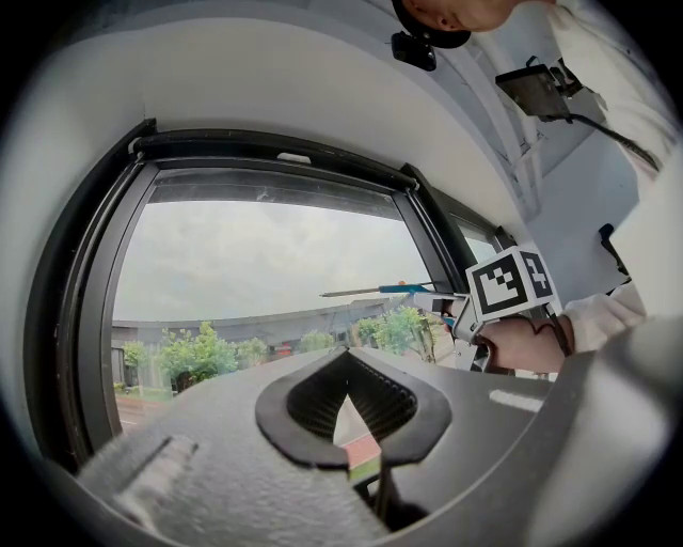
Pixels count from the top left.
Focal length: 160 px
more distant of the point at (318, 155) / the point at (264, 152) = the point at (318, 155)
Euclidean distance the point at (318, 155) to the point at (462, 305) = 416mm
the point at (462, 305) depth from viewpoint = 171mm
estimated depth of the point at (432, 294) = 234mm
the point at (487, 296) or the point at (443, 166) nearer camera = the point at (487, 296)
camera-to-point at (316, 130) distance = 388mm
